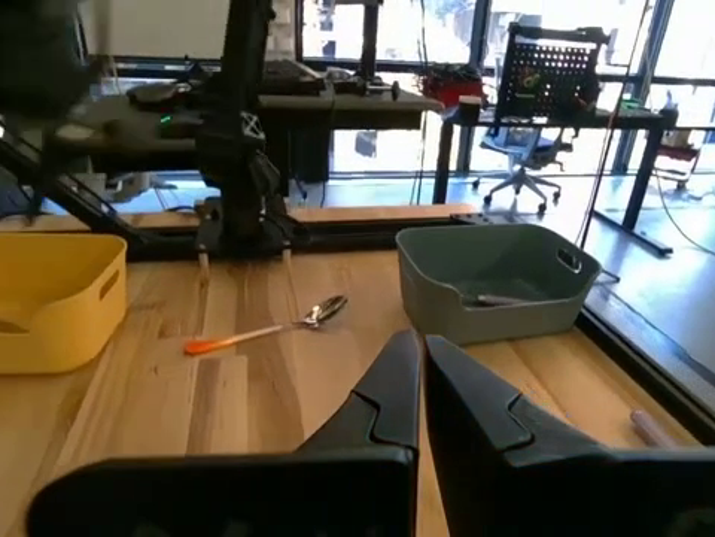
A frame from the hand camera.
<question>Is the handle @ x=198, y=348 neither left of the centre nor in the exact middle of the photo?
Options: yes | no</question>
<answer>no</answer>
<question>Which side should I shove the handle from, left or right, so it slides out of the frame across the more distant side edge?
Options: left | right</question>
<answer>left</answer>
